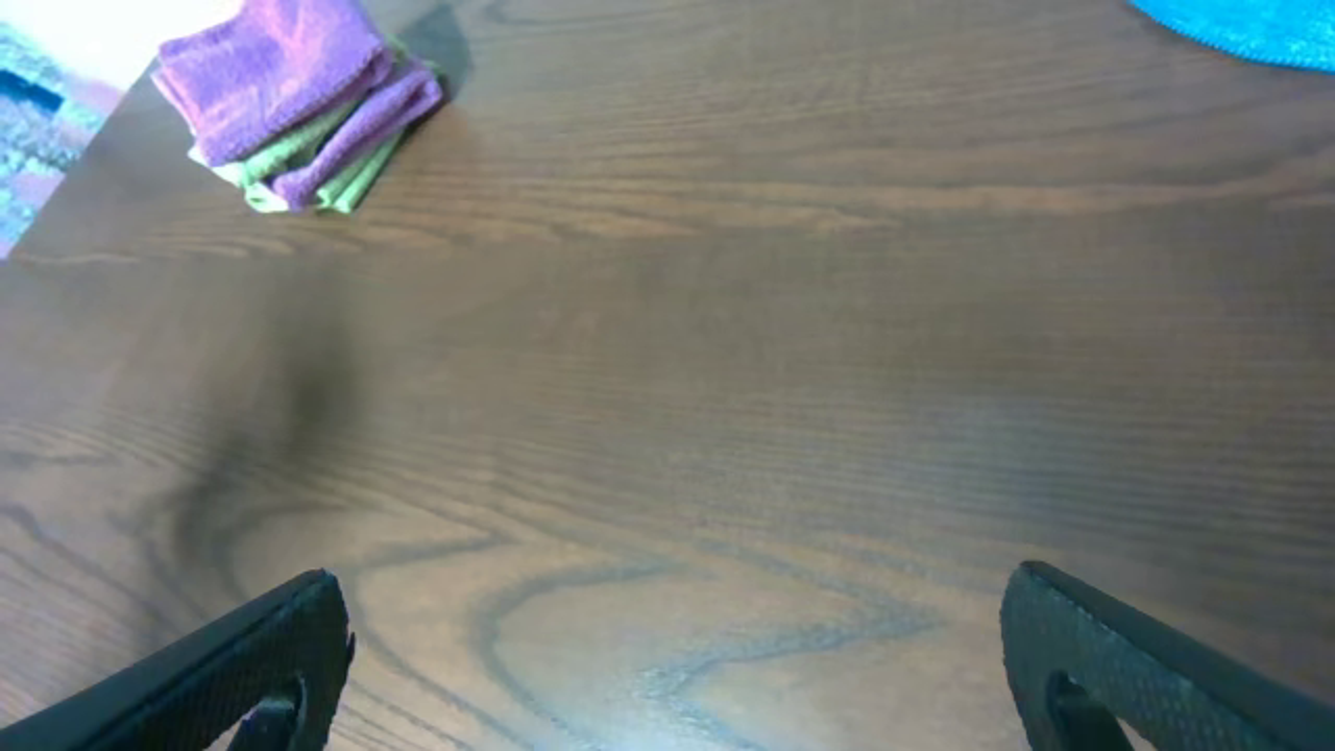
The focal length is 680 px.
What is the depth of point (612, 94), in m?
0.457
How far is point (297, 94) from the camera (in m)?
0.465
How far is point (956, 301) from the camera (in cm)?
29.6
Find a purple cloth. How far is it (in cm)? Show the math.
Pixel: (409, 94)
Endpoints: (288, 204), (431, 72)
Span in pixels = sqrt((431 - 288)^2 + (204 - 72)^2) = 195 px
Actual span: about 14.4 cm
Distance = focal length * actual span / span in pixels = 680 * 14.4 / 195 = 50.2 cm
